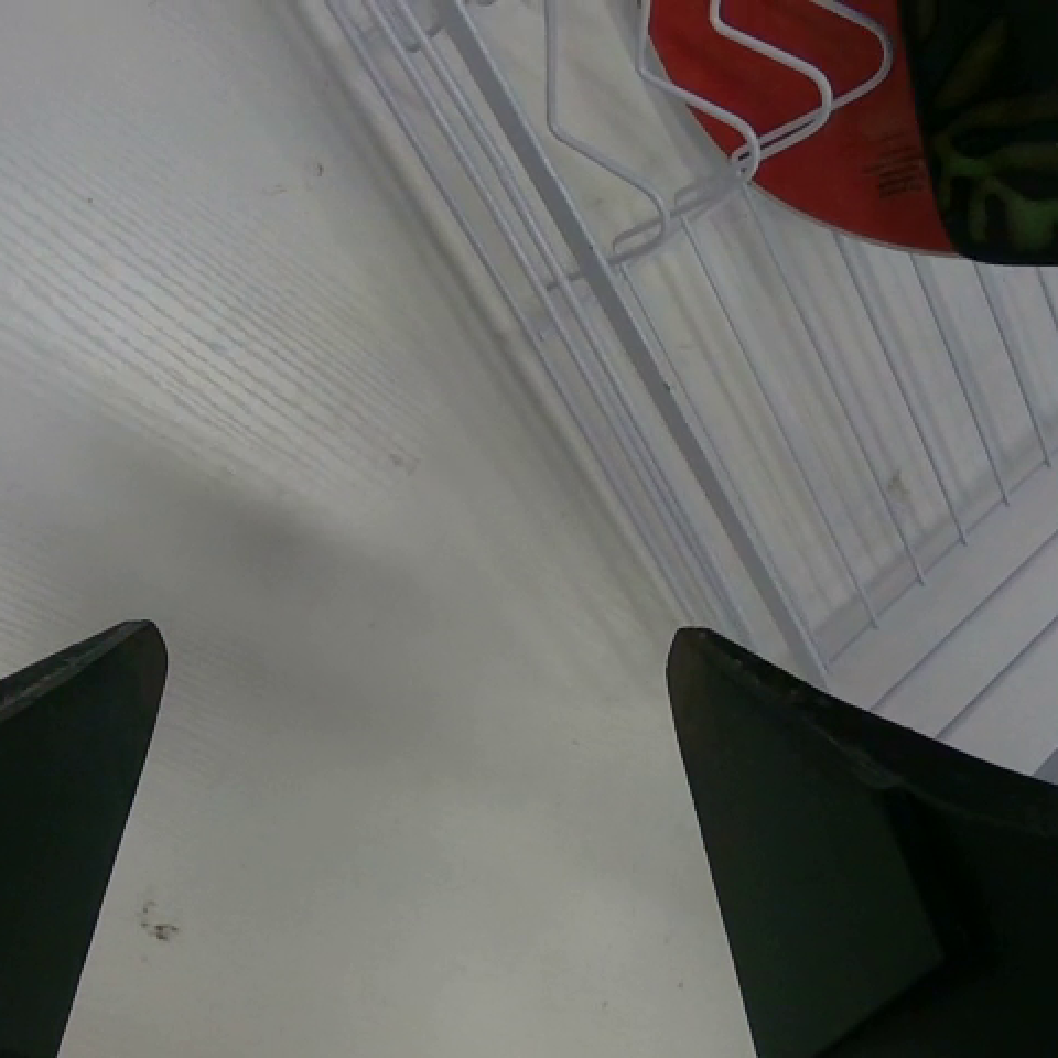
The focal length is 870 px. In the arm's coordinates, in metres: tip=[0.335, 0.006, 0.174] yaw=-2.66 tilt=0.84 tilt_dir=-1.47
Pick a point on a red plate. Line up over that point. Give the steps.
Red plate: at (860, 177)
Where the gripper would land: (257, 540)
Error right in the picture ~ 0.174 m
Error up in the picture ~ 0.118 m
Picture right, in the arm's axes = (cos(yaw), sin(yaw)) = (cos(-2.66), sin(-2.66)) = (-0.886, -0.463)
Picture up, in the arm's axes = (-sin(yaw), cos(yaw)) = (0.463, -0.886)
Move = error right * picture right + error up * picture up = 0.174 * (-0.886, -0.463) + 0.118 * (0.463, -0.886) = (-0.100, -0.185) m
New position = tip + move = (0.335, 0.006) + (-0.100, -0.185) = (0.235, -0.179) m
Length of the move = sqrt((-0.100)**2 + (-0.185)**2) = 0.210 m
Lined up to begin with (within 0.02 m)? 0.210 >= 0.02, so no
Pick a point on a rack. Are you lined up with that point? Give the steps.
Rack: at (849, 441)
Where the gripper would land: (257, 540)
Error right in the picture ~ 0.257 m
Error up in the picture ~ 0.035 m
Picture right, in the arm's axes = (cos(yaw), sin(yaw)) = (cos(-2.66), sin(-2.66)) = (-0.886, -0.463)
Picture up, in the arm's axes = (-sin(yaw), cos(yaw)) = (0.463, -0.886)
Move = error right * picture right + error up * picture up = 0.257 * (-0.886, -0.463) + 0.035 * (0.463, -0.886) = (-0.211, -0.150) m
New position = tip + move = (0.335, 0.006) + (-0.211, -0.150) = (0.124, -0.144) m
Length of the move = sqrt((-0.211)**2 + (-0.150)**2) = 0.259 m
Lined up (within 0.02 m)? 0.259 >= 0.02, so no
